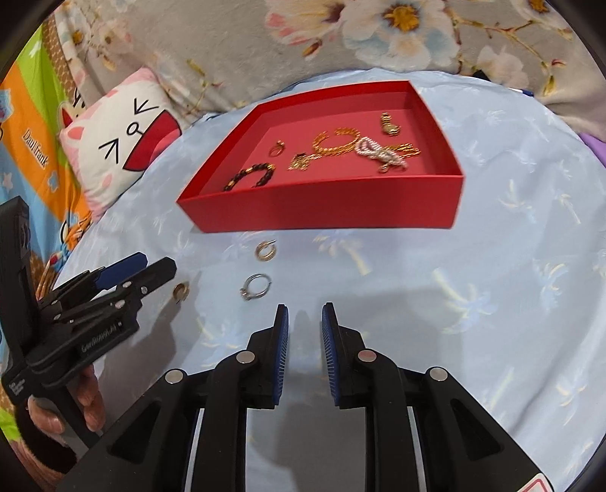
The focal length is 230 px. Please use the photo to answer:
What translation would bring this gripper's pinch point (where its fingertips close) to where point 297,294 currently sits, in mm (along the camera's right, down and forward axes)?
(-6, -9, 32)

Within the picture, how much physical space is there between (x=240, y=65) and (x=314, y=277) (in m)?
0.53

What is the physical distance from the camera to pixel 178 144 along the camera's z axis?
462 millimetres

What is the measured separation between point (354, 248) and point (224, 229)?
0.422 ft

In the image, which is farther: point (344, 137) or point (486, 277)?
point (344, 137)

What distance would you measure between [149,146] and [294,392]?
61.6 cm

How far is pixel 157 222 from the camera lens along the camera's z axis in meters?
0.29

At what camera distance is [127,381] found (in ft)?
0.49

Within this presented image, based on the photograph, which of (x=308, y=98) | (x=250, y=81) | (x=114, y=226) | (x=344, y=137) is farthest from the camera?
(x=250, y=81)

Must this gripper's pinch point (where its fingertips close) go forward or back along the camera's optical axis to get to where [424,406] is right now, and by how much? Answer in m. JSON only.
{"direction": "back", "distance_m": 0.076}

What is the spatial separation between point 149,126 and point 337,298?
24.03 inches

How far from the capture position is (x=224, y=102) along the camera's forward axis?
50.3 centimetres

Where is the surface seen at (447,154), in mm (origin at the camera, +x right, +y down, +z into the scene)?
(109, -76, 143)

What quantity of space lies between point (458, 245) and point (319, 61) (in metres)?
0.47

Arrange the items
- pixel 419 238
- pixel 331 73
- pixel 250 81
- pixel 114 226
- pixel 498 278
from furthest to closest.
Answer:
pixel 250 81
pixel 331 73
pixel 114 226
pixel 419 238
pixel 498 278

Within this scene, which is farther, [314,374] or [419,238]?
[419,238]

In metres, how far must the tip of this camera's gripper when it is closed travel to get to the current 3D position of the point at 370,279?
0.05

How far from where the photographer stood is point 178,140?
467 millimetres

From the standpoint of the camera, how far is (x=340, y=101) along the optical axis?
0.29m

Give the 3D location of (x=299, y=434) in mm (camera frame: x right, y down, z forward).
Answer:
(-3, 102, 104)

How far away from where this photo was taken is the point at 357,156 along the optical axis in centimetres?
23.6

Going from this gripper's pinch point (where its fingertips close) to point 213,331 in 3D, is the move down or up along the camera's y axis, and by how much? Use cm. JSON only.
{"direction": "down", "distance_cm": 2.2}

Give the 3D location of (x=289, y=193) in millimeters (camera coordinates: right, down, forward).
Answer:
(-11, -44, 163)

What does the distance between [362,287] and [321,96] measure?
0.30m

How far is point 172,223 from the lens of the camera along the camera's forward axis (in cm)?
27.3

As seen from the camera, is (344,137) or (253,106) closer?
(344,137)

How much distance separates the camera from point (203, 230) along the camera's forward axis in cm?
23.0
